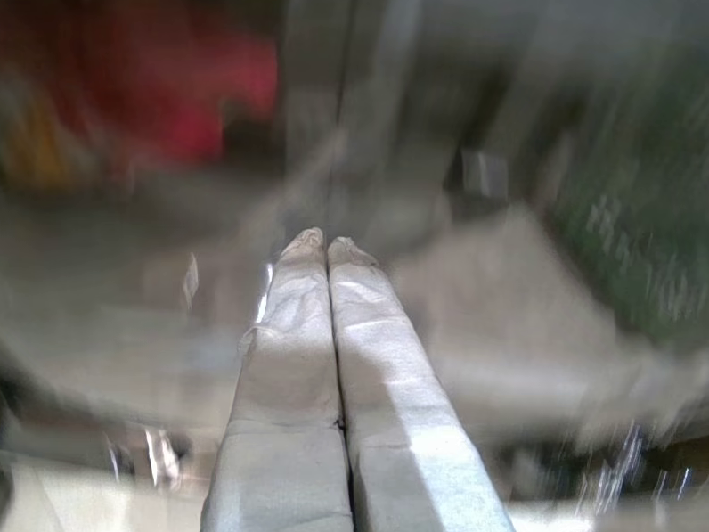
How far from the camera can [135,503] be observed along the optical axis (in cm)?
74.4

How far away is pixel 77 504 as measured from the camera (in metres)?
0.73

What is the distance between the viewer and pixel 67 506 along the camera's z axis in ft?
2.38

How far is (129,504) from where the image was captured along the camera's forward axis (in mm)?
743
